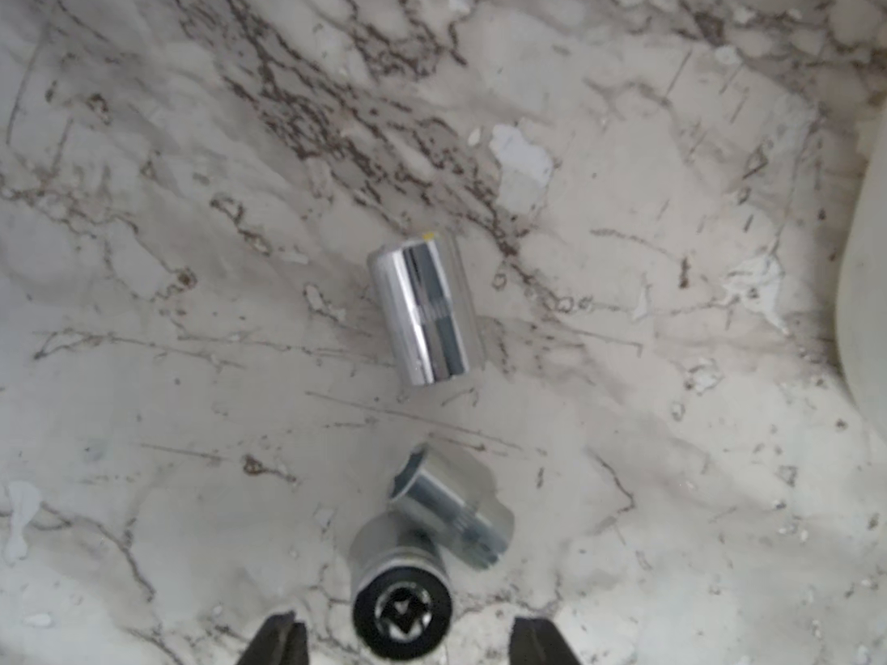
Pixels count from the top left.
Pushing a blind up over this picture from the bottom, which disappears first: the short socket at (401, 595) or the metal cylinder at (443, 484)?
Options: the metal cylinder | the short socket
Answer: the short socket
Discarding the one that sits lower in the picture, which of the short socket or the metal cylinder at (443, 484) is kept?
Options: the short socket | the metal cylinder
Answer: the metal cylinder
